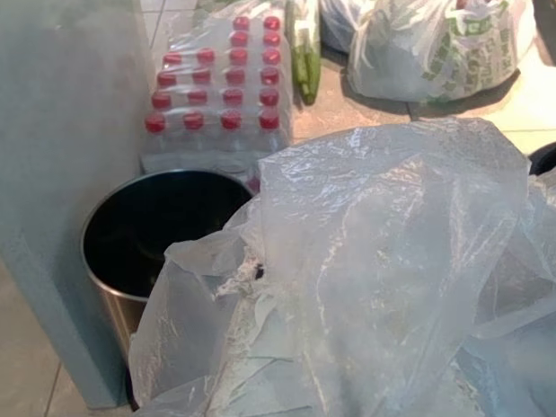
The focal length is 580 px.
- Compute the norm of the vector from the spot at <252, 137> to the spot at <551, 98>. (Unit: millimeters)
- ~767 millimeters.
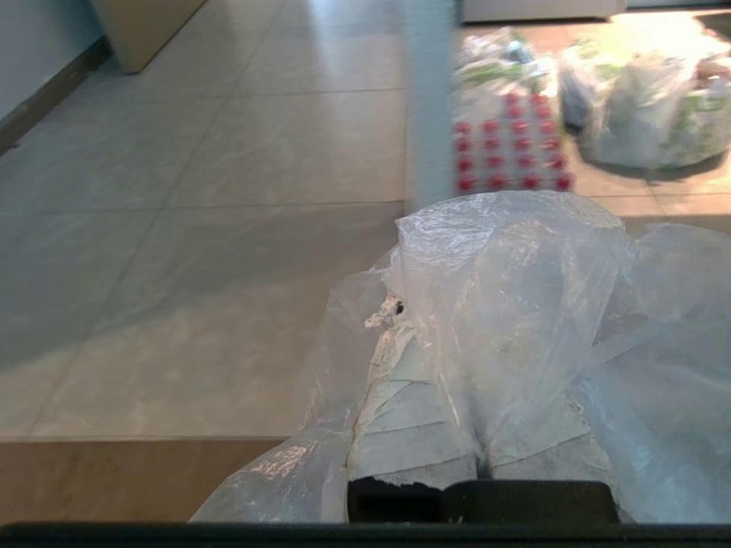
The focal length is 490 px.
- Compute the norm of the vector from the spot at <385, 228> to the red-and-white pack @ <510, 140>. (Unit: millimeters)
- ~338 millimeters.
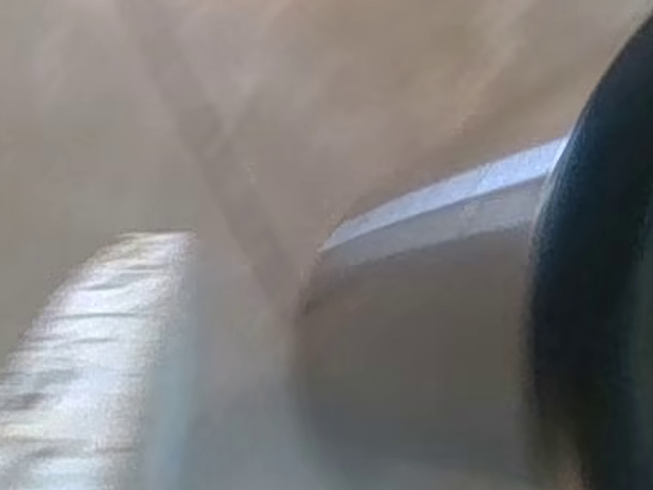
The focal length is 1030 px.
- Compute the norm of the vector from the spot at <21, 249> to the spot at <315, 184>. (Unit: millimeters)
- ~148 millimeters.
